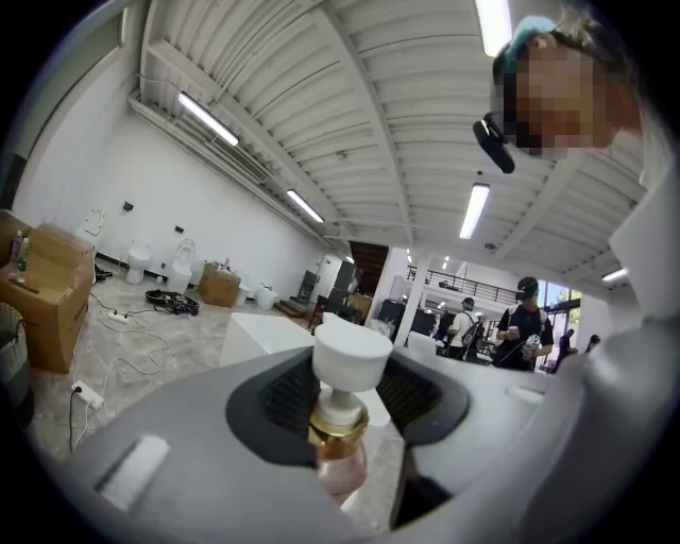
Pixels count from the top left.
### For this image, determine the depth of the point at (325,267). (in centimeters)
It's roughly 581 cm from the lens.

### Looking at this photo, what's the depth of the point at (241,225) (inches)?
Close to 129 in.

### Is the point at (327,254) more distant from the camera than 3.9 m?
Yes.

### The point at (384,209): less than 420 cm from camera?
Yes.

